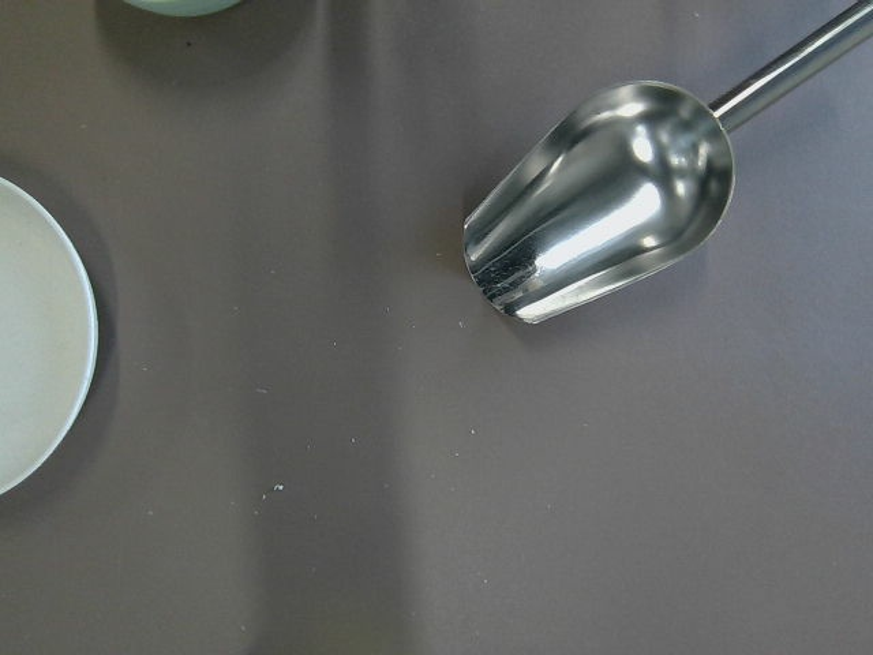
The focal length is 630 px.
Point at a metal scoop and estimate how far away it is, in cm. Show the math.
Position in the image: (600, 205)
Endpoints: (632, 83), (724, 212)
Span in the image = √((724 − 632)² + (212 − 83)²) = 158 px
Real span ≈ 8.2 cm
Depth = focal length × real span / span in the image = 630 × 8.2 / 158 = 32.7 cm
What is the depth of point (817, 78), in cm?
36.3
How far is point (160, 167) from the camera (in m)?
0.380
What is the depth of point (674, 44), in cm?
36.8
